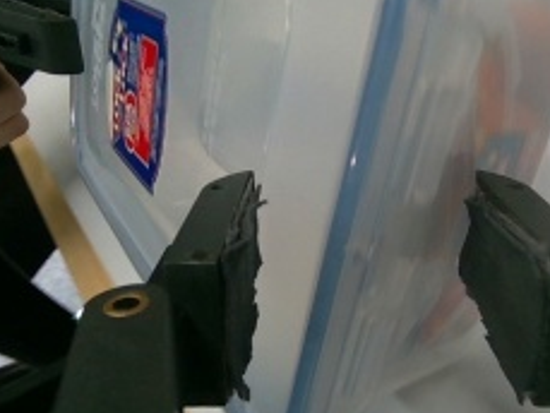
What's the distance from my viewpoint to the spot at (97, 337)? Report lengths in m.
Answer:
0.063 m
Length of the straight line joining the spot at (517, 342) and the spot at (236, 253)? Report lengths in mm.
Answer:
45 mm
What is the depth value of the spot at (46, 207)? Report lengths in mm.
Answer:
356 mm
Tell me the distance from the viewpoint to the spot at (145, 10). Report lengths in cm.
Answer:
19.4 cm
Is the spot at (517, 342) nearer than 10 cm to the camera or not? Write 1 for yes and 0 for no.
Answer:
1
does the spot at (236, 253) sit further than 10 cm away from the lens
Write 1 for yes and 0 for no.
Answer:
0
